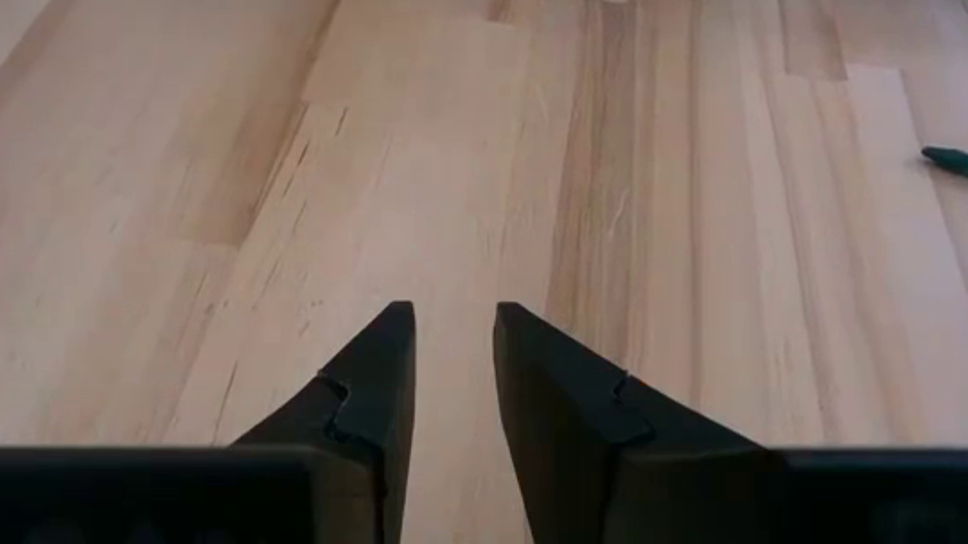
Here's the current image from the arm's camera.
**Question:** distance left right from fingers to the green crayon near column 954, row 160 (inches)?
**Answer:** It's 8.0 inches right.

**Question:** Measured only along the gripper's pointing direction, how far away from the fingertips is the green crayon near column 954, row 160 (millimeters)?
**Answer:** About 124 millimeters along the axis.

